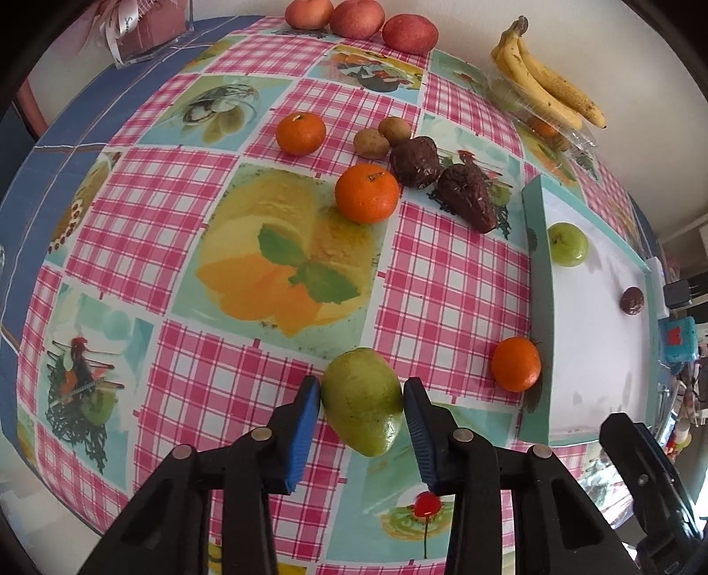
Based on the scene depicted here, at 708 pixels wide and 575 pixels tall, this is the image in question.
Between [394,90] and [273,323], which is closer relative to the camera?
[273,323]

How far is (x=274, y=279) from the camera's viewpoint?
0.149 meters

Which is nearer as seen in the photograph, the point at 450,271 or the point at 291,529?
the point at 291,529

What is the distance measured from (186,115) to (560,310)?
0.375 m

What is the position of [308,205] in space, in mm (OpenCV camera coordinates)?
(-32, -68, 163)

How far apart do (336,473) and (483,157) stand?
0.282 meters

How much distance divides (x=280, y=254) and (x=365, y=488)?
145 millimetres

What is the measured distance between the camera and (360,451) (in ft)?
0.378

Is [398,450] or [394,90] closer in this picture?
[398,450]

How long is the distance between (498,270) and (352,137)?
153 mm

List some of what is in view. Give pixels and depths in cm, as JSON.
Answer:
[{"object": "checked tablecloth", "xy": [451, 274], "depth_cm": 17.3}, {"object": "green mango", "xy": [363, 413], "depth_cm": 10.8}]

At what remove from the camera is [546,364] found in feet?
0.488

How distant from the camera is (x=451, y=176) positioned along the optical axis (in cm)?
16.5

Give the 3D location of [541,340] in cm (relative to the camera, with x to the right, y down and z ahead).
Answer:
(12.9, 2.1, 16.0)

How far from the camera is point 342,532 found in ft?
0.396

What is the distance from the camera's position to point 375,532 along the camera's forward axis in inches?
4.90

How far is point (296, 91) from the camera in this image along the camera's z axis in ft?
0.603

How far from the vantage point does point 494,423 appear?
0.520 feet
